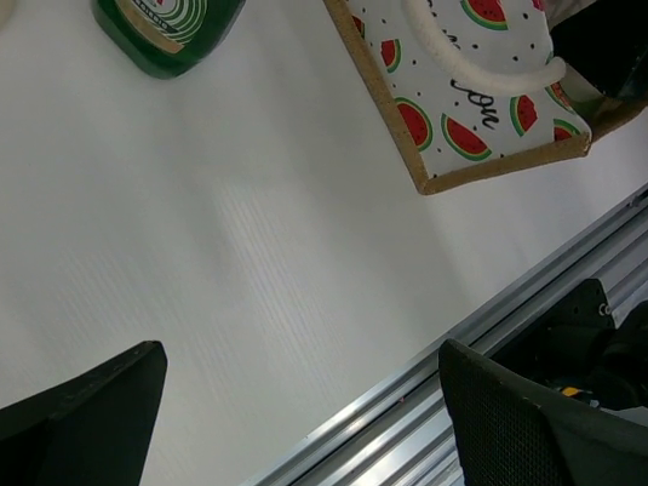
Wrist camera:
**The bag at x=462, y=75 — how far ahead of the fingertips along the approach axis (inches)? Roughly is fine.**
9 inches

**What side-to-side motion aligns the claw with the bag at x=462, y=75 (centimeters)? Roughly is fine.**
10 centimeters right

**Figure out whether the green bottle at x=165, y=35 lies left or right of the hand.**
left

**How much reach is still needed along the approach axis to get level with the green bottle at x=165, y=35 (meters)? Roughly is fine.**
0.20 meters

